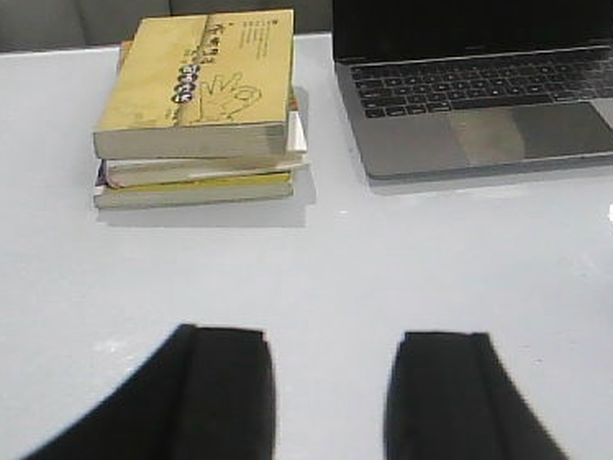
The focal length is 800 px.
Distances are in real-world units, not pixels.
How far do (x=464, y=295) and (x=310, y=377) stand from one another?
12.5 centimetres

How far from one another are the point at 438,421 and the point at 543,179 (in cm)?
58.2

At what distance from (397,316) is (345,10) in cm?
37.1

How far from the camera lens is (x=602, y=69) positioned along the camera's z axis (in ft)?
2.535

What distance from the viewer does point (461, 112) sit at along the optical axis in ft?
2.345

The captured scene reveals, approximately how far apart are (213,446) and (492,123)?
0.644 metres

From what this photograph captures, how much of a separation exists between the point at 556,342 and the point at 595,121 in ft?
0.891

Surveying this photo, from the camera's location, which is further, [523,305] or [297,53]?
[297,53]

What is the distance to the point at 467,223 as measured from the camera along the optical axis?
0.602 m

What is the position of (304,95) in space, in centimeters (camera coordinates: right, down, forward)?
(-0.2, -12.9, 77.0)

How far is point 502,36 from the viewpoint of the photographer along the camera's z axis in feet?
2.646

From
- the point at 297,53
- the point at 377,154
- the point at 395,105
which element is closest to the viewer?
the point at 377,154

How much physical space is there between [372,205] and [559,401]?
219 mm

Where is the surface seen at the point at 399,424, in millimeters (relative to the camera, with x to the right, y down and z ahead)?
(11, 24, 98)

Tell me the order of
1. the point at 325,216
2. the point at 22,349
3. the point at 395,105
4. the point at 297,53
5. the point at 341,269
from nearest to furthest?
the point at 22,349, the point at 341,269, the point at 325,216, the point at 395,105, the point at 297,53

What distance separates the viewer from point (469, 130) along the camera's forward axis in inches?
27.23

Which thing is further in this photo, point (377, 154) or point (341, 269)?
point (377, 154)

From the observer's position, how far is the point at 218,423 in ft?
0.306

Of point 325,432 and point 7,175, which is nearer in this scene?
point 325,432

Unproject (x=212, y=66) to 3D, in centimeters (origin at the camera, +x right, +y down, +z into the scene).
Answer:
(-7.9, -13.8, 67.7)

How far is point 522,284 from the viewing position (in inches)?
21.58

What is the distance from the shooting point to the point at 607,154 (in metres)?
0.654

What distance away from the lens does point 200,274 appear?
1.864 ft
